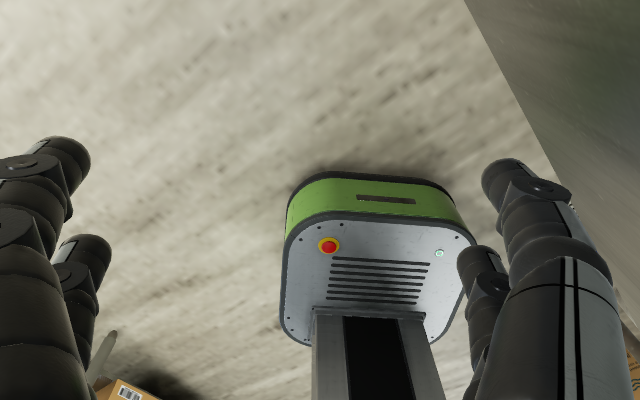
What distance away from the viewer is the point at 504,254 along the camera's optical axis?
3.887 ft

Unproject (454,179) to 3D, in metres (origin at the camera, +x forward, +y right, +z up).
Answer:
(1.032, 0.374, 0.057)

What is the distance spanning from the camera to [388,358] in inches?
33.09

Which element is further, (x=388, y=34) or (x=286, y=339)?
(x=286, y=339)

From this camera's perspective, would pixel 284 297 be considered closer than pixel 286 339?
Yes

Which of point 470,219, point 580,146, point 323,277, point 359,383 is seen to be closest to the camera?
point 580,146

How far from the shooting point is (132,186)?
102.9cm

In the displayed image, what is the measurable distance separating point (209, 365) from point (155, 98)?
1078 mm

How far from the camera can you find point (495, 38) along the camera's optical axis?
1.134ft

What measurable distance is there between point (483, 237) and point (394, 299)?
40.8cm

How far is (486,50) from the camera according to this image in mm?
849

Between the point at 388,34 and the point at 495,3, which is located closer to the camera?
the point at 495,3

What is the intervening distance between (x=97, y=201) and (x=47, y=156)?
1.10 m

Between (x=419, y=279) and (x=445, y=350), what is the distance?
28.73 inches

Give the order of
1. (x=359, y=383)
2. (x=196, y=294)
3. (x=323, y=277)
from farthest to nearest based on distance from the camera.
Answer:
(x=196, y=294), (x=323, y=277), (x=359, y=383)

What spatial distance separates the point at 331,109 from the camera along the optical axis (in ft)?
3.01

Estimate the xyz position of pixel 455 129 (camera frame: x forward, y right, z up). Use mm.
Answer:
(952, 348, 181)

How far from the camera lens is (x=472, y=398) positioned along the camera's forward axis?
3.54 inches

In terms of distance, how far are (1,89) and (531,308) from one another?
117.2 centimetres

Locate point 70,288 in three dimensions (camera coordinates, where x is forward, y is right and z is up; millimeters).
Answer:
(109, -73, -26)

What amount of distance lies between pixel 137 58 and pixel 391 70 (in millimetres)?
585

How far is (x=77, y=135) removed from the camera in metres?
0.95

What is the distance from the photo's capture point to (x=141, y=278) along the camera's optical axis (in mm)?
1219
